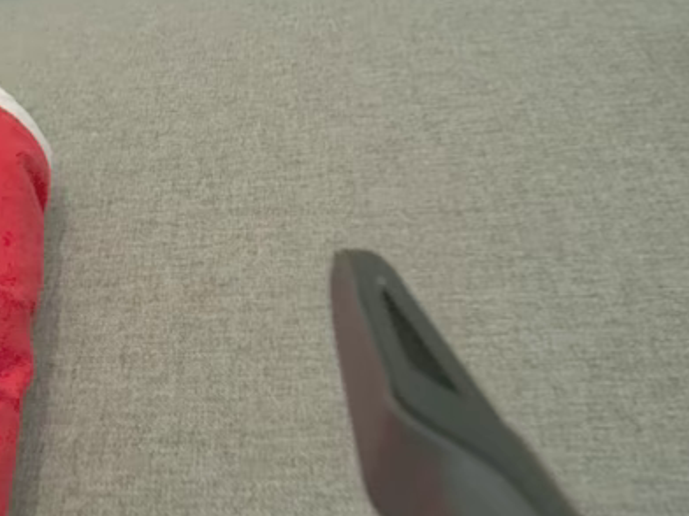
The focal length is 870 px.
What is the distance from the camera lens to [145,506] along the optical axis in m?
0.18

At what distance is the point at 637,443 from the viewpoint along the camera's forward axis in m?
0.20

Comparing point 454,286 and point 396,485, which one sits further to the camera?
point 454,286

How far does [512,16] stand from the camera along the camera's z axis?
332 millimetres

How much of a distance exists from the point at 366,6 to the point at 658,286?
173mm

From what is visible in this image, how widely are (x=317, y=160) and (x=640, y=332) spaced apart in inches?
3.89

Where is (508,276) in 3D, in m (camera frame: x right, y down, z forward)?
(0.039, 0.004, 0.232)

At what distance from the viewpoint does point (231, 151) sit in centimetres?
27.1

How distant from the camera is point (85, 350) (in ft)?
0.70

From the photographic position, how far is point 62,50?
33.6 cm

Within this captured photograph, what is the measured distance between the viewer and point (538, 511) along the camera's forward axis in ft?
0.26

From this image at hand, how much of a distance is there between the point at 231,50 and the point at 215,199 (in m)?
0.09

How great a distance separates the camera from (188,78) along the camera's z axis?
31.0cm

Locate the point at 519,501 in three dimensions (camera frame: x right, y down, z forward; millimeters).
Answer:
(14, 20, 79)

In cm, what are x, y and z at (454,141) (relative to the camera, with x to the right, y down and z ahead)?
(3.1, -3.5, 27.1)

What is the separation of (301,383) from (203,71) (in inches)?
5.83

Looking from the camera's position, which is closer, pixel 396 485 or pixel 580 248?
pixel 396 485

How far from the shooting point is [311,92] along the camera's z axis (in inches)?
11.67

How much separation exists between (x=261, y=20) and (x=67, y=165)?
0.12m
